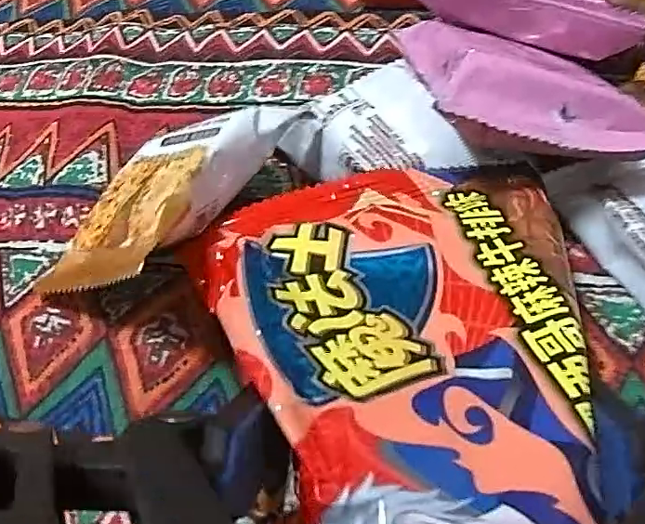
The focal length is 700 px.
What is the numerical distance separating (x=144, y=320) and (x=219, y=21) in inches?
6.43

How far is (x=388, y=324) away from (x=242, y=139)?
0.231 feet

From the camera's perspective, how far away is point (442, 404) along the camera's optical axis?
13.3cm

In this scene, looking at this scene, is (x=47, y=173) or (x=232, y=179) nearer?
(x=232, y=179)

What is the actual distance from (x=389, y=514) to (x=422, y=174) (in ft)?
0.314

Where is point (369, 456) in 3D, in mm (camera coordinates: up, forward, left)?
(-36, 125, -8)

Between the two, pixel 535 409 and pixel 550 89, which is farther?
pixel 550 89

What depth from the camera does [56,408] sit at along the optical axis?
0.176 m

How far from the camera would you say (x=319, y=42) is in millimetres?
281

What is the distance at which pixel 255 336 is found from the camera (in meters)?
0.148

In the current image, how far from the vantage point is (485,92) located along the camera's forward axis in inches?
6.92

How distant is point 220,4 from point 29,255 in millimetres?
160

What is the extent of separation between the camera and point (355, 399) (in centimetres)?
13.5

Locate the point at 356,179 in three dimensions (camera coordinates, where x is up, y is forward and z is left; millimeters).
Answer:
(22, 182, -9)

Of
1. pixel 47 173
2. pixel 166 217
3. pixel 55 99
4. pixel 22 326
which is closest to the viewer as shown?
pixel 166 217

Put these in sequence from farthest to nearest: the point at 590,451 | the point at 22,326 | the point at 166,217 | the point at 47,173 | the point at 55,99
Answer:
the point at 55,99 → the point at 47,173 → the point at 22,326 → the point at 166,217 → the point at 590,451

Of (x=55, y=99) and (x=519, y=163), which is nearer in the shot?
(x=519, y=163)

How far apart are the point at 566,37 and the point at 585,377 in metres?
0.127

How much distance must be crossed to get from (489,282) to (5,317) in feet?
0.468

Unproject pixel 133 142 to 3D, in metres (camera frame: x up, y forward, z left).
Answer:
(0.042, 0.246, 0.070)

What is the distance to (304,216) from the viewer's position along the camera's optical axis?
0.173 meters

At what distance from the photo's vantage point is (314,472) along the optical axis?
125mm

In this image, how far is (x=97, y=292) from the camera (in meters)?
0.200
